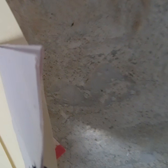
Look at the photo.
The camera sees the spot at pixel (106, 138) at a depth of 133 mm.
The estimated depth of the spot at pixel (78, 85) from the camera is 125 mm.
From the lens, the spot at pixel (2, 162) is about 146 mm away.
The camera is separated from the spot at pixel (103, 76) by 121 mm.
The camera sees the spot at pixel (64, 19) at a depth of 114 mm.
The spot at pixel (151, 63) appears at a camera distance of 117 mm.
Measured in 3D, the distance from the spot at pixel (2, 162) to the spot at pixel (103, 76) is 108 mm.
